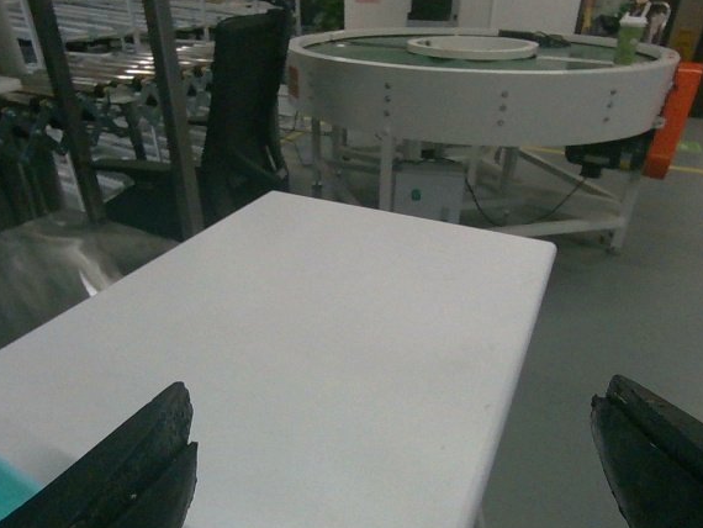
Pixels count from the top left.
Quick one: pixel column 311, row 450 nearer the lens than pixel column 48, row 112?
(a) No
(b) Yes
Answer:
b
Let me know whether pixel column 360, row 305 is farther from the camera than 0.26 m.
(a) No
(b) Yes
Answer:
b
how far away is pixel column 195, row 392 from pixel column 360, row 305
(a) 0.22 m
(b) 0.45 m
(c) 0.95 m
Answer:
a
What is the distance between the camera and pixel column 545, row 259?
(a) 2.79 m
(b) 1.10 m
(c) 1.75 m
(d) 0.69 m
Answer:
d
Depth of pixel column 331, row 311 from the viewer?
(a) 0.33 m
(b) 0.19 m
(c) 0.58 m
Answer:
c
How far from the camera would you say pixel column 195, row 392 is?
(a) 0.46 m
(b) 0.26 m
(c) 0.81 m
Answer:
a
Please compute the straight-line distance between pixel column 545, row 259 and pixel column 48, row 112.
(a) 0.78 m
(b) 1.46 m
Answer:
b
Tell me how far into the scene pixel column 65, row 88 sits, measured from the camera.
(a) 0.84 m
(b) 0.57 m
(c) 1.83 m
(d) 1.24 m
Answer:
d
